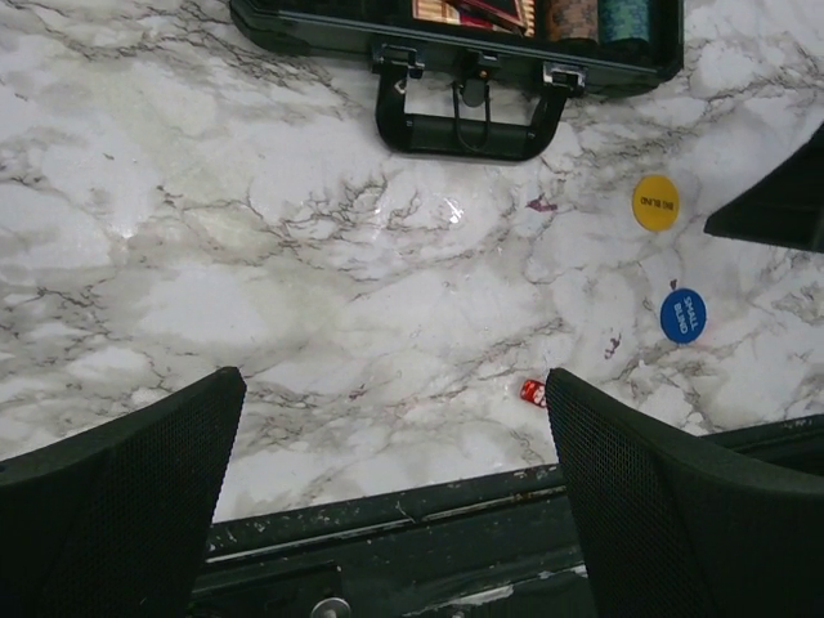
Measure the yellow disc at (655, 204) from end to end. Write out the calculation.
Physical size: about 4.7 cm
Edges: (655, 175), (655, 231)
Size in pixels = 231 - 175 = 56 px
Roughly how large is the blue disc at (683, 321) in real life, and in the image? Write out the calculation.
Physical size: about 4.8 cm
Edges: (683, 289), (683, 343)
Size in pixels = 343 - 289 = 54 px
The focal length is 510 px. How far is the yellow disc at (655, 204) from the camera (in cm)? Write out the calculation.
Distance from the camera = focal length * physical size / size in pixels = 510 * 4.7 / 56 = 42.8 cm
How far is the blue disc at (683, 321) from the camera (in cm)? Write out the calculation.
Distance from the camera = focal length * physical size / size in pixels = 510 * 4.8 / 54 = 45.3 cm
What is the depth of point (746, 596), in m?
0.065
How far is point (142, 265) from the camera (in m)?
0.315
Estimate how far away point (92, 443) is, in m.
0.090
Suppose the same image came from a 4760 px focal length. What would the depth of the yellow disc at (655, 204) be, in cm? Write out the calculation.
Distance from the camera = focal length * physical size / size in pixels = 4760 * 4.7 / 56 = 399.5 cm
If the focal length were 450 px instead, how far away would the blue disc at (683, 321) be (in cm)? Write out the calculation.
Distance from the camera = focal length * physical size / size in pixels = 450 * 4.8 / 54 = 40.0 cm
